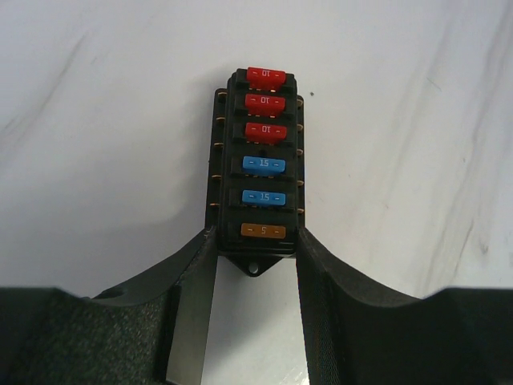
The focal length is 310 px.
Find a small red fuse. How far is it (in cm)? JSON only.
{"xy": [262, 79], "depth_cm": 15.9}
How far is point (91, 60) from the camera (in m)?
0.173
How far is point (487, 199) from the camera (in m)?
0.215
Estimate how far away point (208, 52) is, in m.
0.191
